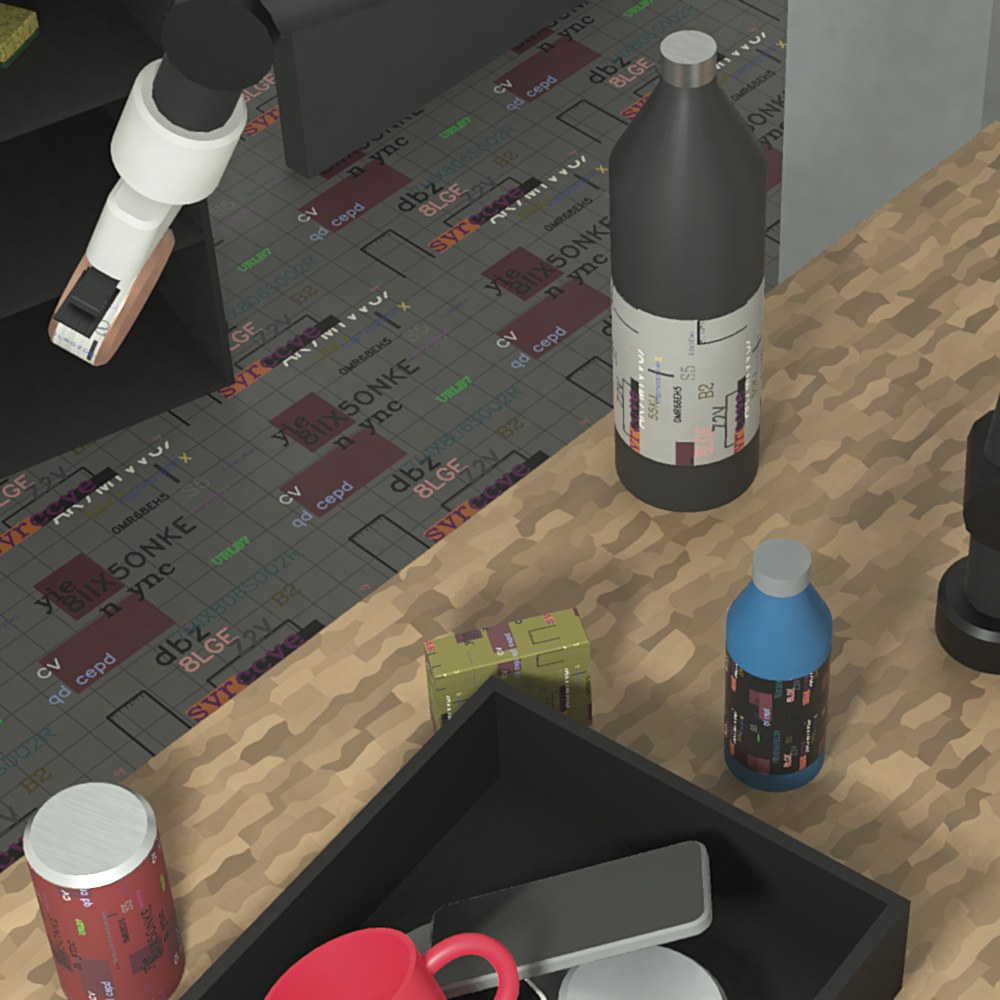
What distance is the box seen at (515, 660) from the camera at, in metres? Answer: 1.51
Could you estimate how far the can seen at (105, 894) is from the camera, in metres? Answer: 1.36
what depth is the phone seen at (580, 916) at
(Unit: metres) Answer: 1.38
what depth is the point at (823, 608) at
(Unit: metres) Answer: 1.46
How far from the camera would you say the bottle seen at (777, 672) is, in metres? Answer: 1.45
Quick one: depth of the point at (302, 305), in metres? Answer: 3.01
